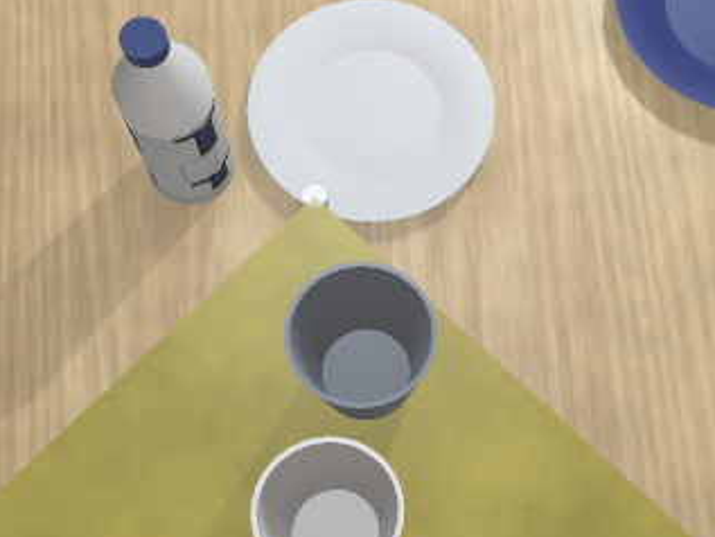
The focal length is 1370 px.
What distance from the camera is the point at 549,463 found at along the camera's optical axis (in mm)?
801

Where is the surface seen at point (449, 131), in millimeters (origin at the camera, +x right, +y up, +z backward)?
(74, 109, -1096)

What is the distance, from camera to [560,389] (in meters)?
1.030

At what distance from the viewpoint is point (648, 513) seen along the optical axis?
2.588ft

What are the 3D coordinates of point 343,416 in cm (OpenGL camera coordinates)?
(-0.7, -8.7, -81.6)

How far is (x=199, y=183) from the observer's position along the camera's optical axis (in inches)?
41.62

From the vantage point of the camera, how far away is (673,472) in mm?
1005

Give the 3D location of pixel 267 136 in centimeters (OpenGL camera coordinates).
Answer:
(-6.9, 10.3, -109.4)

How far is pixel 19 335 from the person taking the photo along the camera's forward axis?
1.062 m

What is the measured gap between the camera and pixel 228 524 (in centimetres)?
79.8

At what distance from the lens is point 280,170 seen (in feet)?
3.556

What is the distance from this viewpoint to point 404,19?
3.691 ft
